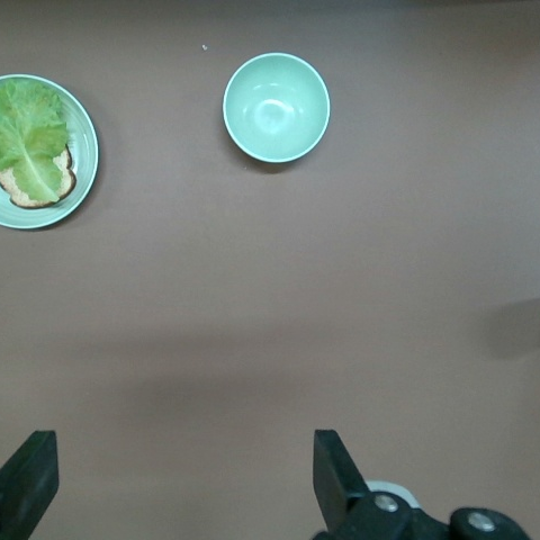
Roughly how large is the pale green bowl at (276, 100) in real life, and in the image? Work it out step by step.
True size ≈ 13.5 cm
Edges: (238, 69), (315, 145)
Apparent size = √((315 − 238)² + (145 − 69)²) = 108 px
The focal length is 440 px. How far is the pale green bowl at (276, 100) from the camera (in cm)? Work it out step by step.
Distance from the camera = focal length × true size / apparent size = 440 × 13.5 / 108 = 55.0 cm
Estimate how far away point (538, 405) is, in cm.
64.3
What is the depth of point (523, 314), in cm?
63.0
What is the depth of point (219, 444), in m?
0.637
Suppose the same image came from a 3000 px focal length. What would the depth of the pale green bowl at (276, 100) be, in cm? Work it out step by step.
Distance from the camera = focal length × true size / apparent size = 3000 × 13.5 / 108 = 375.0 cm
